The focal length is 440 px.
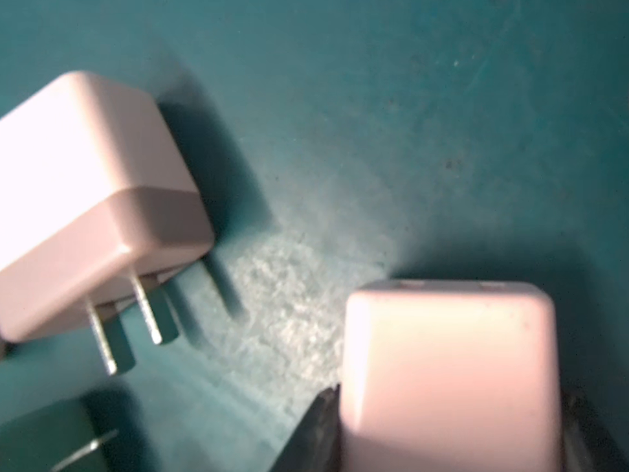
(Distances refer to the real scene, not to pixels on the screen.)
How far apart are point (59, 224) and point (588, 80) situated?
12.2 cm

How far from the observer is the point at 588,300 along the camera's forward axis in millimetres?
90

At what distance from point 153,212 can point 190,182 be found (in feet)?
0.052

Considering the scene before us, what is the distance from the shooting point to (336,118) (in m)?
0.113

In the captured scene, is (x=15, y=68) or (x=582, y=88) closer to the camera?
(x=582, y=88)

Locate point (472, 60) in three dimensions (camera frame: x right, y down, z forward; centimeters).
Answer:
(3.9, -4.1, 9.9)

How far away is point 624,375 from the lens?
87mm

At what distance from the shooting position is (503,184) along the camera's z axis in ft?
0.318

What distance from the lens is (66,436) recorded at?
128mm

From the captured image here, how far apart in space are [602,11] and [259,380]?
121 mm

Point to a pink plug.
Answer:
[448,364]

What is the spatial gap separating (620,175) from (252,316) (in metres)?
0.097

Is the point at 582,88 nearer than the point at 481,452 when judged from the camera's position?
No

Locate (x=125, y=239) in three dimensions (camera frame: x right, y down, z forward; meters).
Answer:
(-0.037, 0.000, 0.105)

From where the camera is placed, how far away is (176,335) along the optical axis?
125mm

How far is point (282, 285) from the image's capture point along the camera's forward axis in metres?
0.119

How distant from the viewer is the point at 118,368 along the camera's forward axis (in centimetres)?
12.2

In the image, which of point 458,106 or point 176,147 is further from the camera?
point 176,147
